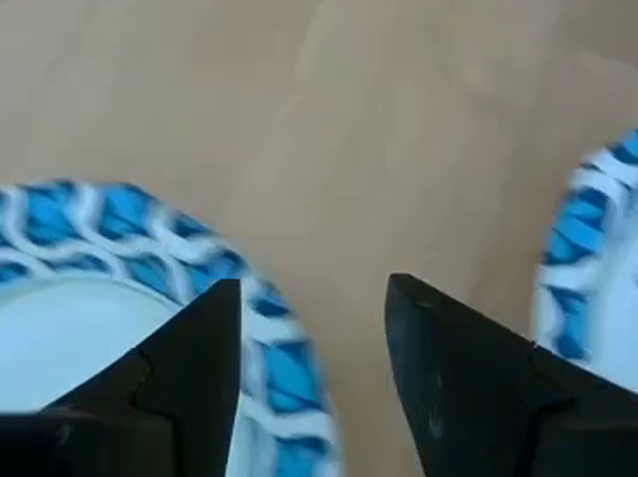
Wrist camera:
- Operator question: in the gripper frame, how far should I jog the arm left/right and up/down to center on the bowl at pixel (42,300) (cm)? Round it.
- 9 centimetres to the left, 4 centimetres down
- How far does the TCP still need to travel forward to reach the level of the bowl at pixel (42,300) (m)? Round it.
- 0.08 metres
